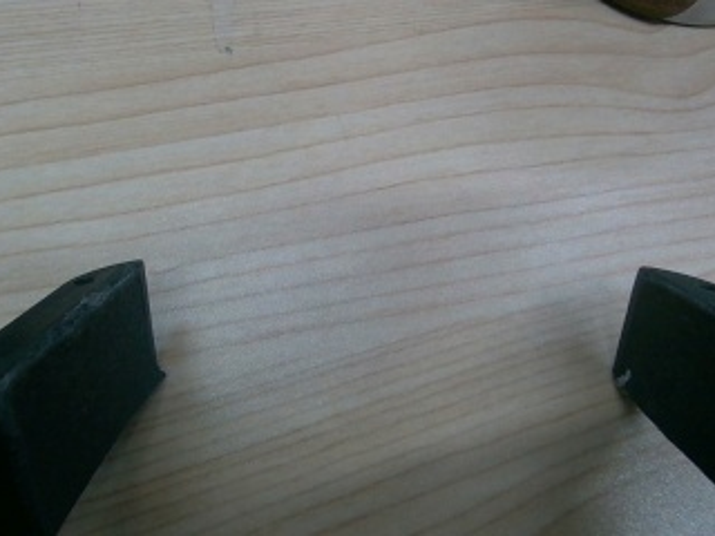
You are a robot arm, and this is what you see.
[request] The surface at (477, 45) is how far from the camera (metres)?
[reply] about 0.139 metres
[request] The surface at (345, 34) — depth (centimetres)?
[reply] about 13.9 centimetres
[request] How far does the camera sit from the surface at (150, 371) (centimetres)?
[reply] about 8.7 centimetres
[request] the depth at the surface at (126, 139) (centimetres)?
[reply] about 12.0 centimetres
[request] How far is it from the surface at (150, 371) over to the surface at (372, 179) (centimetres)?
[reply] about 6.6 centimetres
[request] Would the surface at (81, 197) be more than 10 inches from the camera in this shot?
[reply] nope
